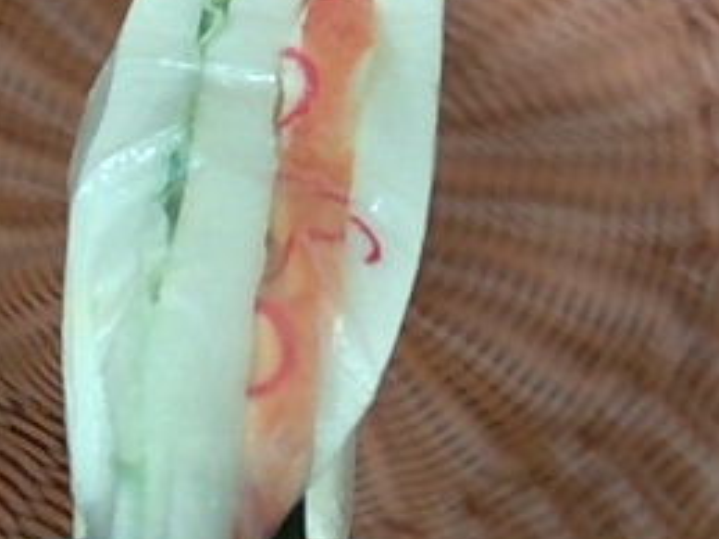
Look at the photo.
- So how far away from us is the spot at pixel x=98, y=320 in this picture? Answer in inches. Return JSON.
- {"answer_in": 5.3}
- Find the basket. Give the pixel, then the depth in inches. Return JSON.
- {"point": [650, 109], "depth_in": 10.7}
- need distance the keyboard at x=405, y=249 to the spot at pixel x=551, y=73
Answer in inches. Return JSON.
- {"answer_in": null}
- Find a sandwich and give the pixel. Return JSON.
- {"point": [245, 276]}
